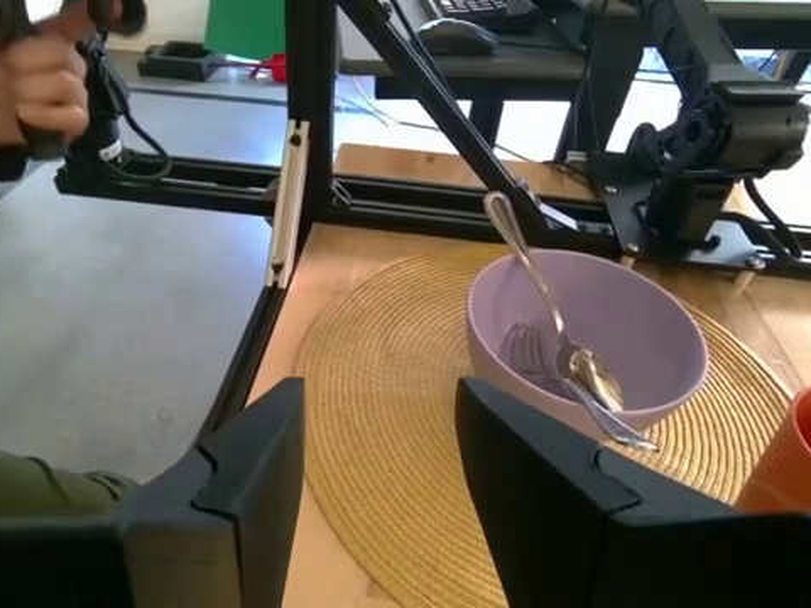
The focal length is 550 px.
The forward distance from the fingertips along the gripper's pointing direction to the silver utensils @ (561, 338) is 27.3cm.
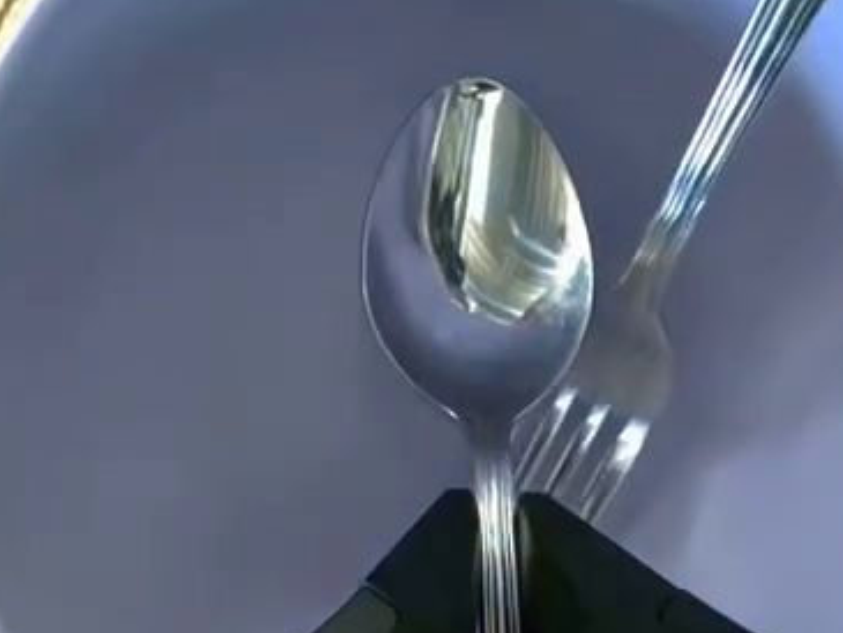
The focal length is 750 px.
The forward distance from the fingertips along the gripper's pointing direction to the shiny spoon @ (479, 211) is 2.6cm.
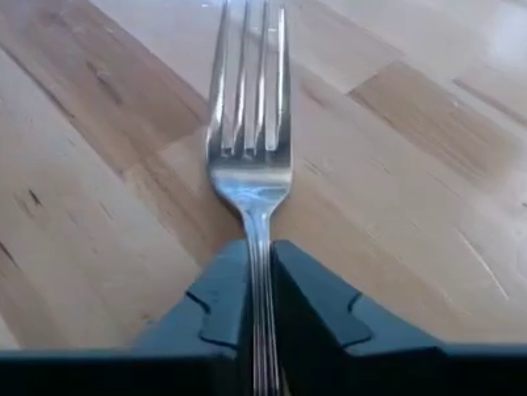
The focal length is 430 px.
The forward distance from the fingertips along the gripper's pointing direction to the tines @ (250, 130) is 3.6cm.
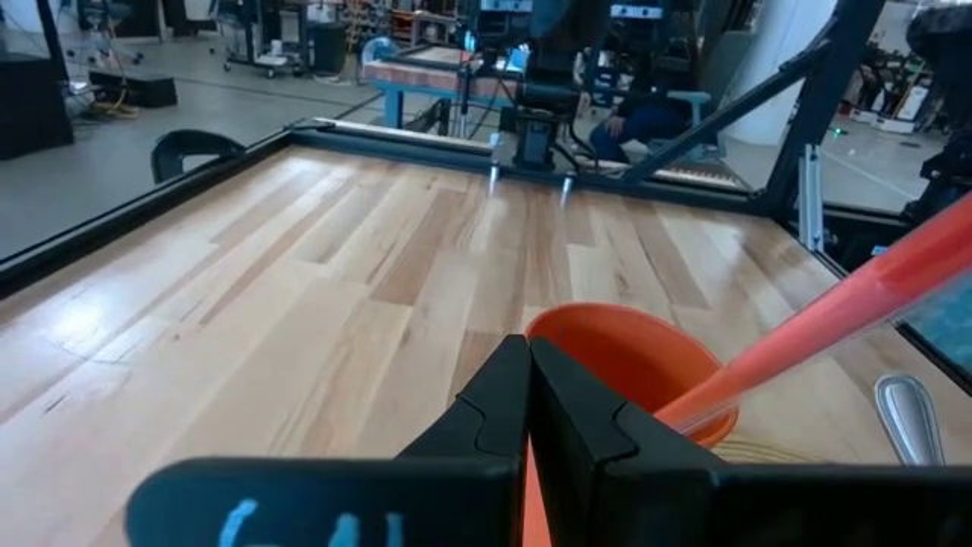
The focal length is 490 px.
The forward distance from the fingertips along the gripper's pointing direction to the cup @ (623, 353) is 10.9cm.
